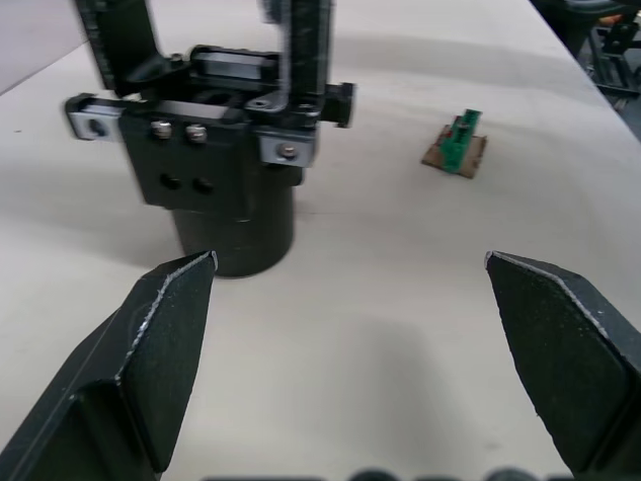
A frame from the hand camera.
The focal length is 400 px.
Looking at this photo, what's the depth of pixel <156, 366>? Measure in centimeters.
Approximately 6.6 cm.
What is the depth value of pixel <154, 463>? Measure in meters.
Approximately 0.066 m.
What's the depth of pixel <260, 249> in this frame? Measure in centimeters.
Approximately 14.4 cm.
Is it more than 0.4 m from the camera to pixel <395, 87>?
Nope.
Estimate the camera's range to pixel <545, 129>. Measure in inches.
Approximately 9.5 in.
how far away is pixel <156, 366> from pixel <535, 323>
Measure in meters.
Approximately 0.072 m.
